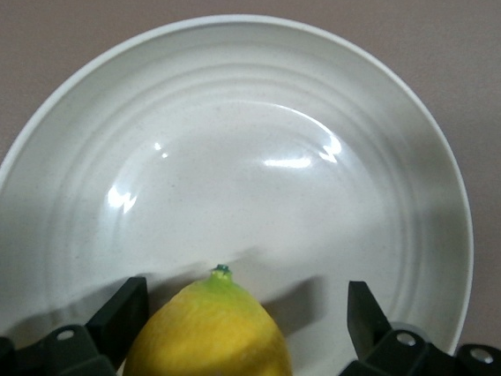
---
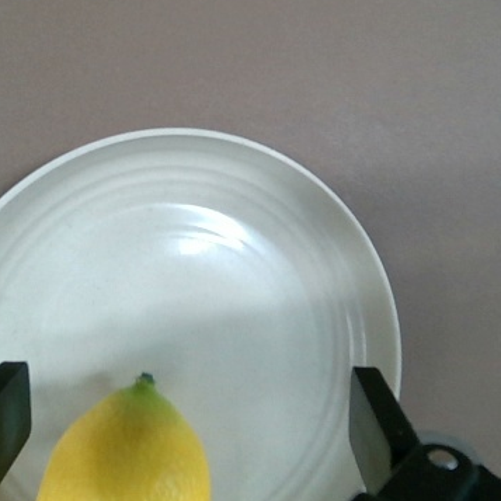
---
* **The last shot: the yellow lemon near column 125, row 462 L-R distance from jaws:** 0.9 inches left
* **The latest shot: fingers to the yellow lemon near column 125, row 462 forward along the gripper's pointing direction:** 0.3 inches
